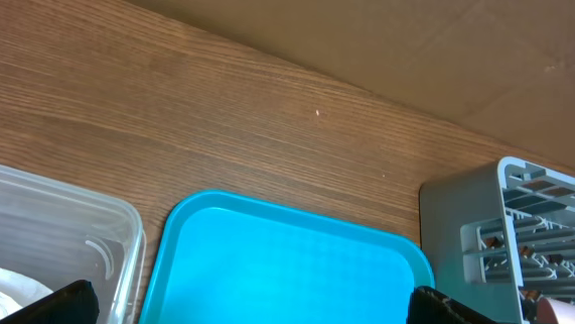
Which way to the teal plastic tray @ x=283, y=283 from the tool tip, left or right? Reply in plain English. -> The side of the gripper that the teal plastic tray @ x=283, y=283 is on is the right.
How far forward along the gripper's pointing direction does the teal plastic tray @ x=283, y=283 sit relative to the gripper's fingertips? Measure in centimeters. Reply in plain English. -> The forward distance from the fingertips along the tool axis to the teal plastic tray @ x=283, y=283 is 18.3 centimeters.
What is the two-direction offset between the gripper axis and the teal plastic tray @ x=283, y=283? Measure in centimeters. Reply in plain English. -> Aligning the claw with the teal plastic tray @ x=283, y=283 in the tool frame takes 3.1 centimeters right and 16.5 centimeters down.
